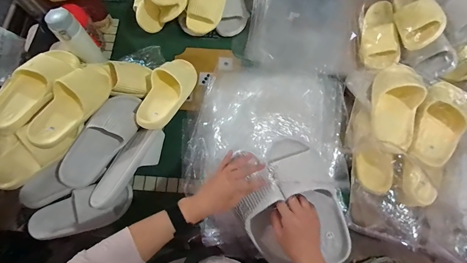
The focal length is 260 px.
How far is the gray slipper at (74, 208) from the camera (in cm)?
66.2
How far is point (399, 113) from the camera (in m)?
0.594
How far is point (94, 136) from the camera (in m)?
0.638
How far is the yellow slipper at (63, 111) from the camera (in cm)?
66.4
